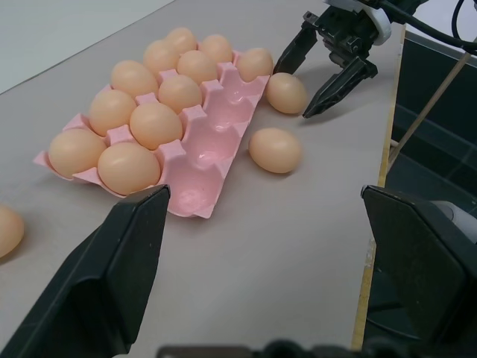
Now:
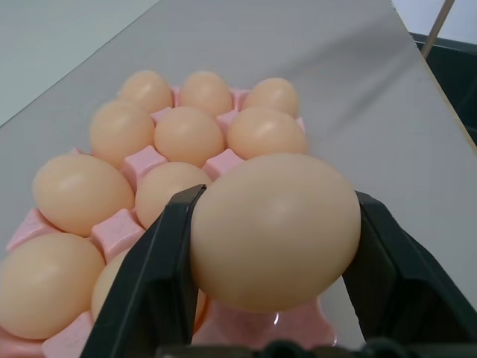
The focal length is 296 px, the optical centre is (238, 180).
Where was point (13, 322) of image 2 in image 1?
[98, 118]
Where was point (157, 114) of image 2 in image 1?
[183, 53]
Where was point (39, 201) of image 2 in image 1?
[114, 78]
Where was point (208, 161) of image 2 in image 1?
[202, 82]
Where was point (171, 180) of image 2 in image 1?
[178, 82]
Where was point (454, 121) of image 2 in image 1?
[386, 108]
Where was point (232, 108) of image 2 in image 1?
[231, 61]
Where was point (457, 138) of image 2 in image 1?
[380, 118]
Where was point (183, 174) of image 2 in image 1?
[185, 81]
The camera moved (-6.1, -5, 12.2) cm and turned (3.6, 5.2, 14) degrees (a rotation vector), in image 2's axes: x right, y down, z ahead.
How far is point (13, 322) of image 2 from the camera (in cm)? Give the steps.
Match in image 1: (98, 118)
Lens distortion: small
With the camera's turn undone = (98, 118) rotated by (-3.6, -5.2, -14) degrees = (56, 175)
Parallax in y = 175 - 322 = -147 px
Pixels from centre = 175 - 180 = -5 px
Depth = (focal length * move down - pixels from centre * move ahead) / parallax = (296 * (-5) - (-5) * 12.2) / (-147) = (-1480 - (-61)) / (-147) = -1419 / (-147) = 9.7 cm
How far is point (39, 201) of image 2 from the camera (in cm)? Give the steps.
Match in image 1: (114, 78)
Lens distortion: small
With the camera's turn undone = (114, 78) rotated by (-3.6, -5.2, -14) degrees = (64, 131)
Parallax in y = 131 - 201 = -70 px
Pixels from centre = 131 - 180 = -49 px
Depth = (focal length * move down - pixels from centre * move ahead) / parallax = (296 * (-5) - (-49) * 12.2) / (-70) = (-1480 - (-597.8)) / (-70) = -882.2 / (-70) = 12.6 cm
